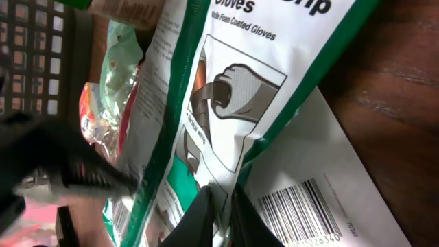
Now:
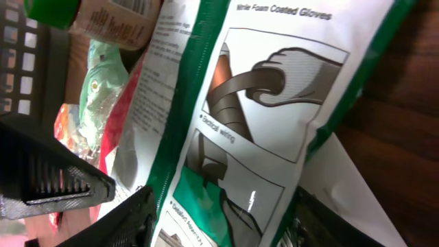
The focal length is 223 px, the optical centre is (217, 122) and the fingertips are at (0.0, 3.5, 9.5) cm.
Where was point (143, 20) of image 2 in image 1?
[154, 0]
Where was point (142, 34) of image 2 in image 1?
[154, 14]
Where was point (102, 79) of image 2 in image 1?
[119, 58]
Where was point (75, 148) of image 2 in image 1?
[96, 123]
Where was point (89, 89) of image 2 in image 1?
[108, 67]
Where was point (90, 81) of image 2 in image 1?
[108, 60]
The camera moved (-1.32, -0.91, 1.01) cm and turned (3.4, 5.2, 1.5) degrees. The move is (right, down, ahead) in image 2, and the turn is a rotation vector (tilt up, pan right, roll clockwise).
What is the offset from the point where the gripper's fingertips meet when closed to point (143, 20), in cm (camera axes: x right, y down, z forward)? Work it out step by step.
Same point in image 1: (154, 0)
Lens distortion: small
Corrected for the turn = (154, 0) rotated by (-3.4, -5.2, -1.5) degrees = (131, 15)
Shift in x = 131 - 143 = -12 px
Pixels from centre = 131 - 217 = -86 px
Depth = (focal length · move right - pixels from centre · move ahead) / shift = (223 · (-1.32) - (-86) · 1.01) / (-12) = (-294.36 - (-86.86)) / (-12) = -207.5 / (-12) = 17.3 cm
Right of the camera ≈ -5.8 cm
Down from the camera ≈ -8.0 cm
Offset = (right, down, depth) - fingertips = (-5.8, -8.0, 17.3) - (0.0, 3.5, 9.5) = (-5.8, -11.5, 7.8) cm
Is that point where the fingertips would close? no
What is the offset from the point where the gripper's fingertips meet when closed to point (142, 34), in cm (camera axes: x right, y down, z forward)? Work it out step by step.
Same point in image 1: (154, 14)
Lens distortion: small
Corrected for the turn = (154, 14) rotated by (-3.4, -5.2, -1.5) degrees = (131, 29)
Shift in x = 131 - 142 = -11 px
Pixels from centre = 131 - 217 = -86 px
Depth = (focal length · move right - pixels from centre · move ahead) / shift = (223 · (-1.32) - (-86) · 1.01) / (-11) = (-294.36 - (-86.86)) / (-11) = -207.5 / (-11) = 18.9 cm
Right of the camera = (x - centre x) · depth / focal length = (142 - 217) · 18.9 / 223 = -6.4 cm
Down from the camera = (y - centre y) · depth / focal length = (34 - 122) · 18.9 / 223 = -7.5 cm
Offset = (right, down, depth) - fingertips = (-6.4, -7.5, 18.9) - (0.0, 3.5, 9.5) = (-6.4, -11.0, 9.4) cm
Is that point where the fingertips would close? no
